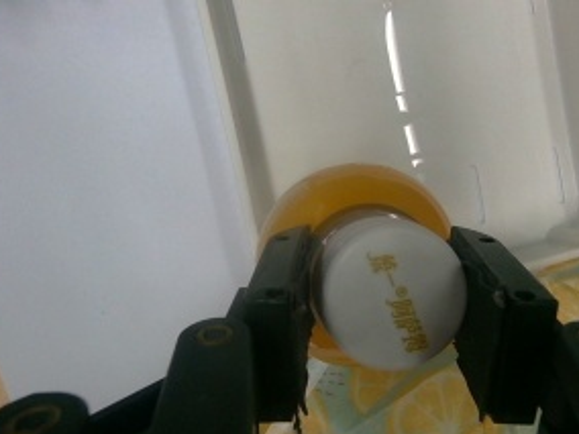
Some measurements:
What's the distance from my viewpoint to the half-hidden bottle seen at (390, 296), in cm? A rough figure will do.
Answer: The half-hidden bottle seen at (390, 296) is at a depth of 9 cm.
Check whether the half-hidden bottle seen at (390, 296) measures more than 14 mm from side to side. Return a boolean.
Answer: true
